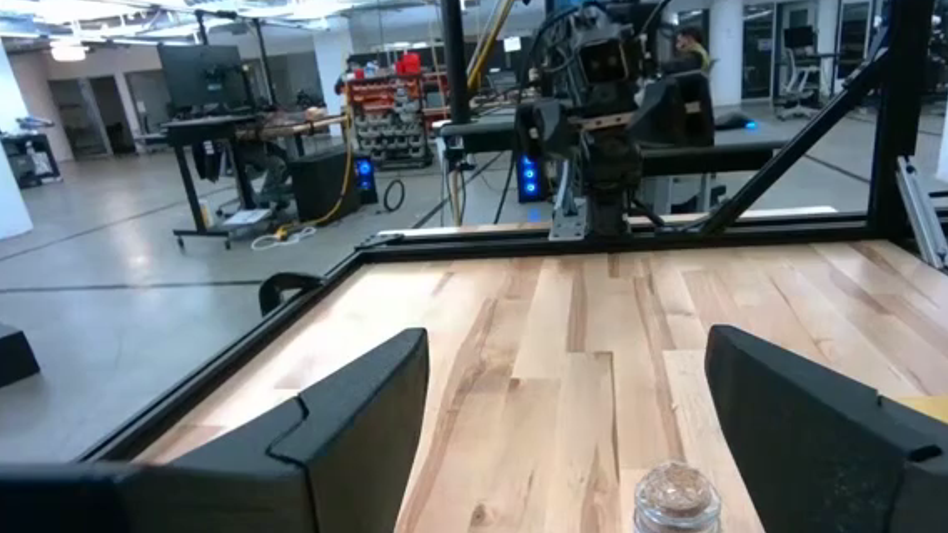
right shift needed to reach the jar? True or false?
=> true
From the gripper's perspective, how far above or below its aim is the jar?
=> Go 140 mm down.
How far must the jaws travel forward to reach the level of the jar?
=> Approx. 97 mm.
